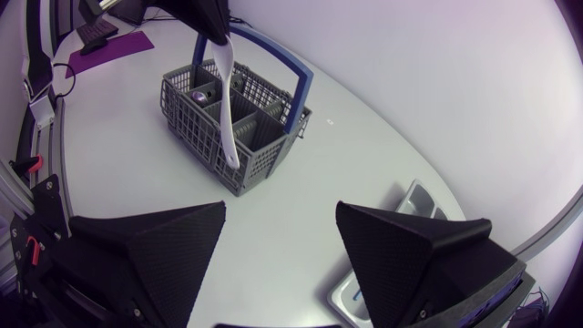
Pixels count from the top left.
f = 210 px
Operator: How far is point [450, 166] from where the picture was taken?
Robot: Approximately 57.4cm.
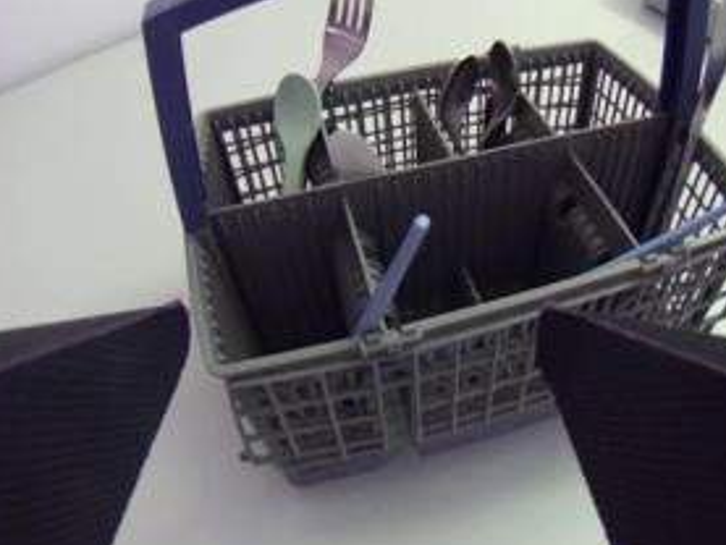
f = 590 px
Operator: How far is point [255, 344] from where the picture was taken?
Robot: Approximately 26.6cm.
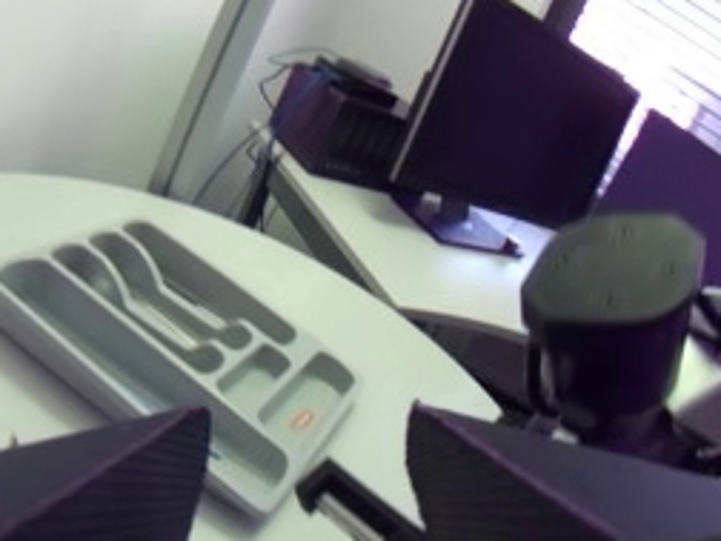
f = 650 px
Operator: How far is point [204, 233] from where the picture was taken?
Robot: Approximately 97.8cm.
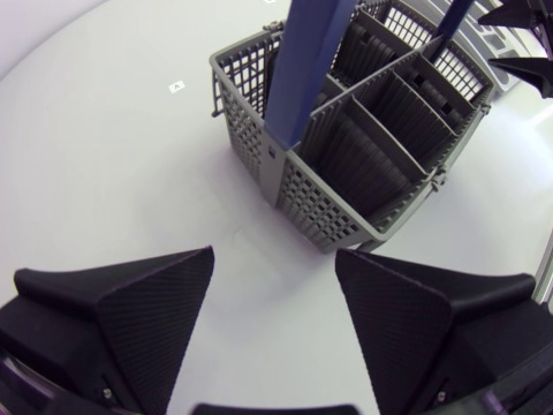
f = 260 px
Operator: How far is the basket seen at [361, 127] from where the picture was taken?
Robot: Approximately 16.3cm.
